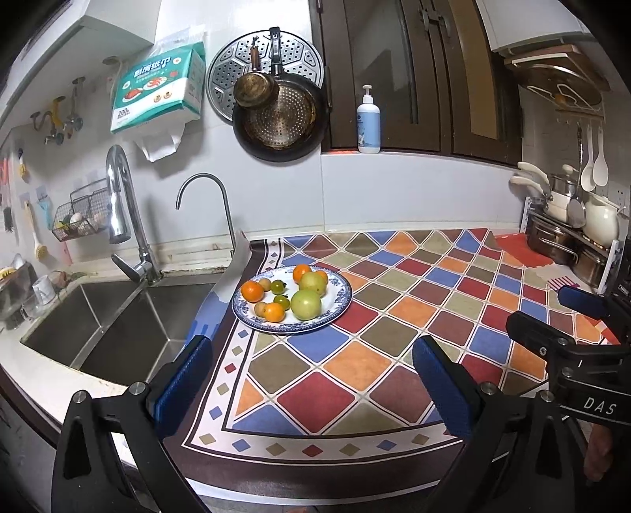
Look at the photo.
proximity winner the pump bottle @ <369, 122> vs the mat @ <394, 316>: the mat
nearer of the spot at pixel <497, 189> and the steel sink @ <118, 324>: the steel sink @ <118, 324>
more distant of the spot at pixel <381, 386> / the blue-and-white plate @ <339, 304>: the blue-and-white plate @ <339, 304>
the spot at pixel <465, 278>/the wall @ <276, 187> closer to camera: the spot at pixel <465, 278>
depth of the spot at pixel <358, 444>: 0.20 m
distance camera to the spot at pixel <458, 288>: 0.44 m
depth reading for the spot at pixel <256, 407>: 0.25 m
